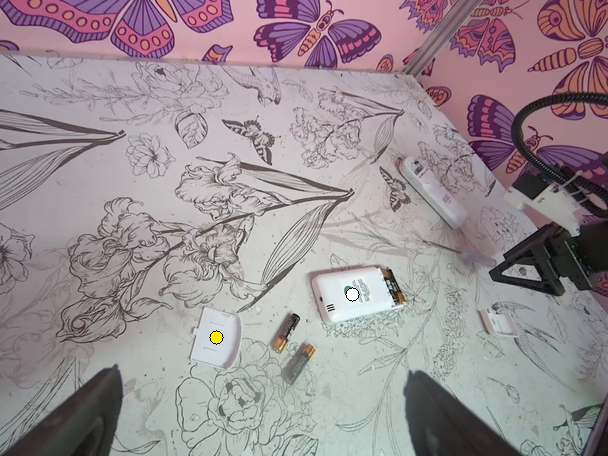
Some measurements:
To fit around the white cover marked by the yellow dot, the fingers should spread 4.7 cm.
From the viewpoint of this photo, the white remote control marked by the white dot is 34.8 cm away.
